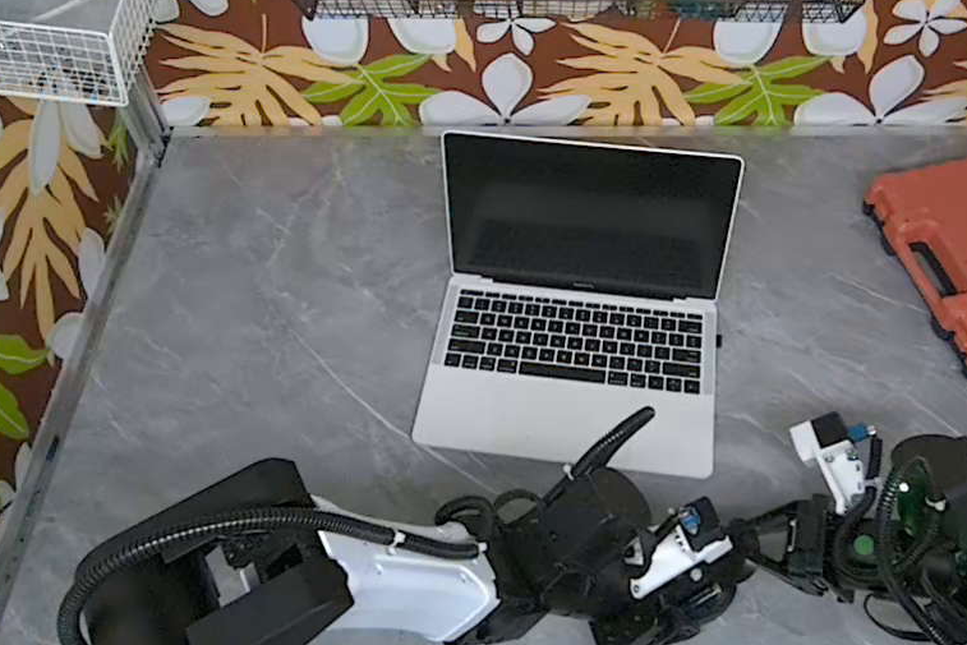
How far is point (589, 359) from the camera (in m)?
1.00
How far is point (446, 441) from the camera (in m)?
0.95
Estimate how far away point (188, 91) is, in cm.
122.6
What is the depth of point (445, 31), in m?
1.15
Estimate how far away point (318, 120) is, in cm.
126.2
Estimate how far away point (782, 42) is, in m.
1.15
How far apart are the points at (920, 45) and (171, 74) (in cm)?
94.0
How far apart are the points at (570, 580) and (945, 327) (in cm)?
53.9
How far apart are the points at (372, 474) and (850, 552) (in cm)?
45.7
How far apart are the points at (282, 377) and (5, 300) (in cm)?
28.2
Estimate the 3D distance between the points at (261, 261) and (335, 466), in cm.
28.3
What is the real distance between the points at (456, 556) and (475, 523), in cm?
4.3
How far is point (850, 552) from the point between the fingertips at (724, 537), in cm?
12.2
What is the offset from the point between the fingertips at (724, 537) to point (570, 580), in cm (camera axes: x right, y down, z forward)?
-13.6, -0.9, -12.3
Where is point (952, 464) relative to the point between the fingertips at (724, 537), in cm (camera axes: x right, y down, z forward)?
14.0, -9.8, -13.5
